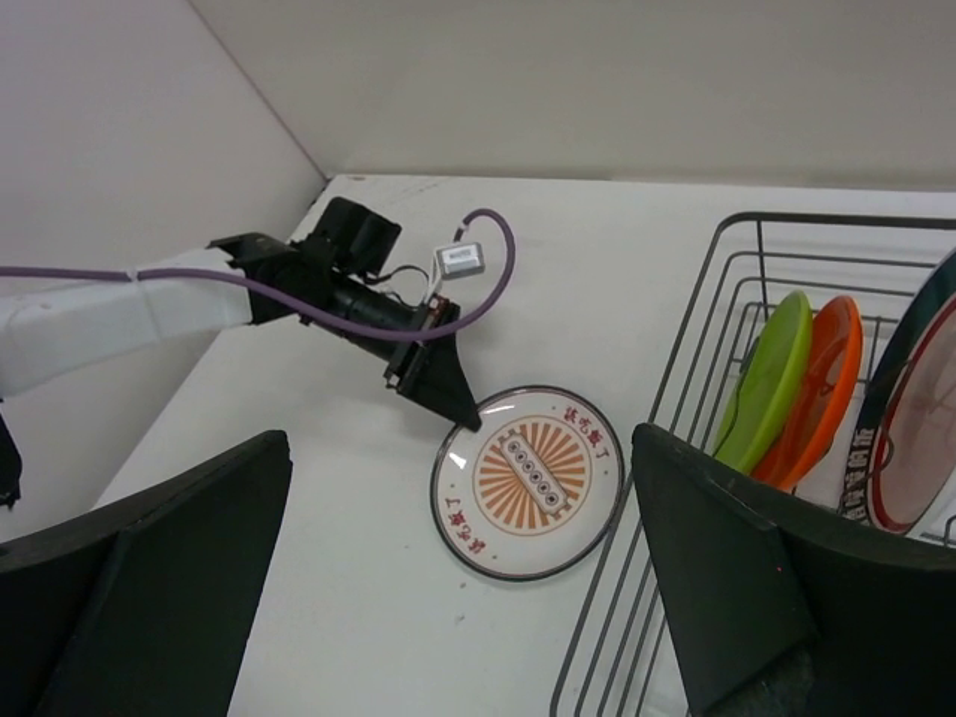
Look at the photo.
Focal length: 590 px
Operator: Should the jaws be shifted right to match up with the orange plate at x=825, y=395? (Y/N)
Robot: Y
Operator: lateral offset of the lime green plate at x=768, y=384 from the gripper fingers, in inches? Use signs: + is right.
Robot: +7.5
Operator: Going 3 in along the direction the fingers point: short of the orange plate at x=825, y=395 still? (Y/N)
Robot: Y
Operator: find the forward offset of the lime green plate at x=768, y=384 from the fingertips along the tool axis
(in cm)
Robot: 14.9
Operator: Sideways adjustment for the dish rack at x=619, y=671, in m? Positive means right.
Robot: +0.105
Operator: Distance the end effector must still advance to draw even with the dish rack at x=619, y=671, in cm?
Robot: 1.9
